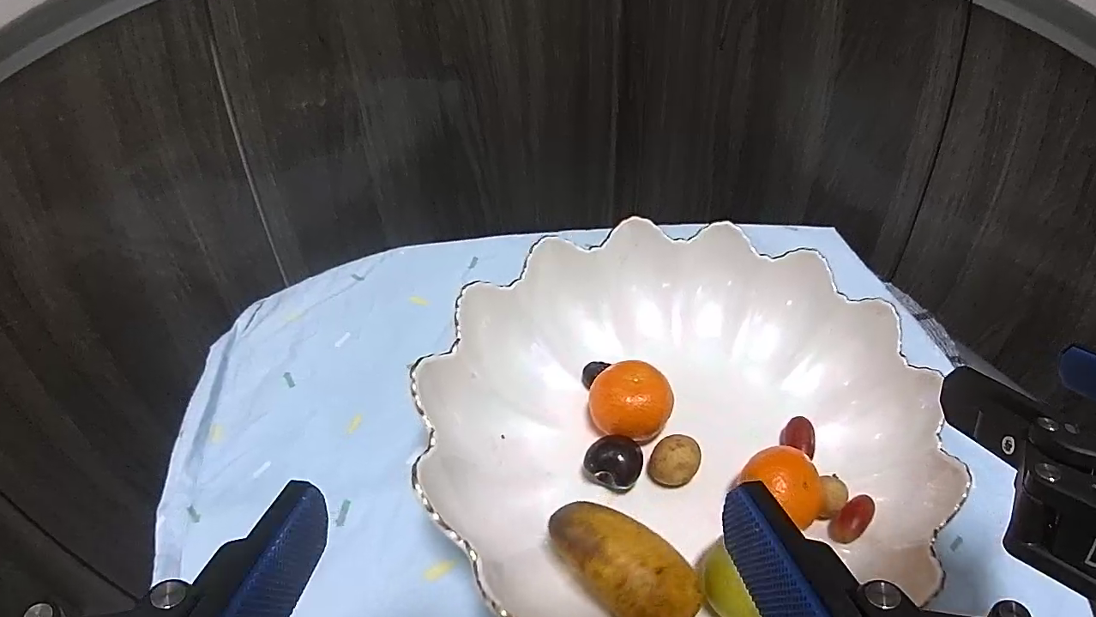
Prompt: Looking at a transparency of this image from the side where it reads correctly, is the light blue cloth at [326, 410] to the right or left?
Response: left

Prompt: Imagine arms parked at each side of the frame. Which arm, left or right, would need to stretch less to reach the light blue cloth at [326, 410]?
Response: left

